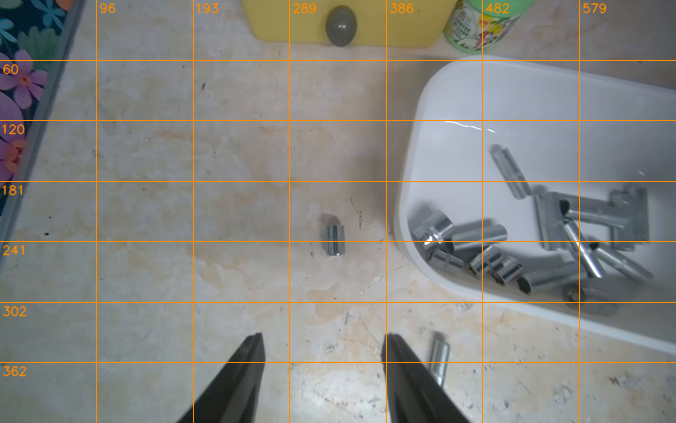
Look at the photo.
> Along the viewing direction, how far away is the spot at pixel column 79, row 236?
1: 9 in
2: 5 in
1
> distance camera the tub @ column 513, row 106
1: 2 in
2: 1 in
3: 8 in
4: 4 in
3
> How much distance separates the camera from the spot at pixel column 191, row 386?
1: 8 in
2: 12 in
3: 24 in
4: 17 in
1
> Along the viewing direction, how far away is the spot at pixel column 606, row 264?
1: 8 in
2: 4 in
1
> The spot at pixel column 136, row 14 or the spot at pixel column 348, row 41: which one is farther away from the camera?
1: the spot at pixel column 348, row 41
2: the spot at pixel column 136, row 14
2
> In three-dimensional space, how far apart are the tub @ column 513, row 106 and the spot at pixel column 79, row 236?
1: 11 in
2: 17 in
2
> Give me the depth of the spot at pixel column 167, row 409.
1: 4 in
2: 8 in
2
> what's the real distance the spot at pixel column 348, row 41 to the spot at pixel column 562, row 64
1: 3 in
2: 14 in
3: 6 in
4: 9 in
4
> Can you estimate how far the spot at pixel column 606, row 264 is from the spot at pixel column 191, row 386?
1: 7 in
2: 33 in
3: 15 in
3
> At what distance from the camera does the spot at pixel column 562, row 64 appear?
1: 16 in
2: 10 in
2
